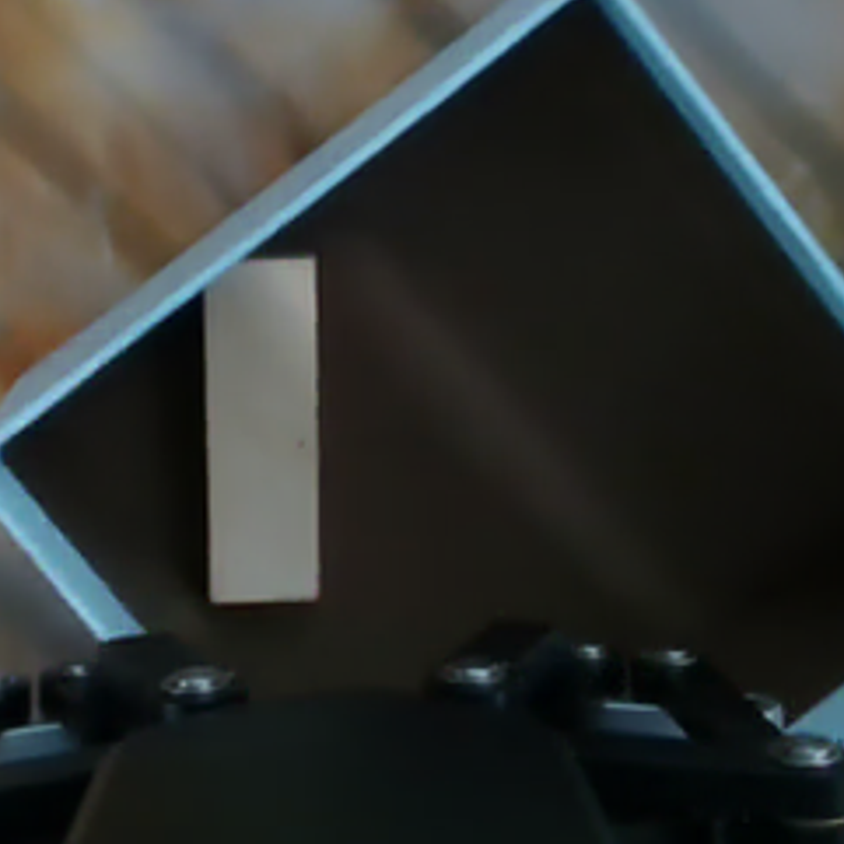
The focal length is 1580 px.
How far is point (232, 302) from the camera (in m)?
0.334
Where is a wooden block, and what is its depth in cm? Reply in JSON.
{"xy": [257, 313], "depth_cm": 33.5}
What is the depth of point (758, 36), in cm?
34.9
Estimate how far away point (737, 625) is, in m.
0.362
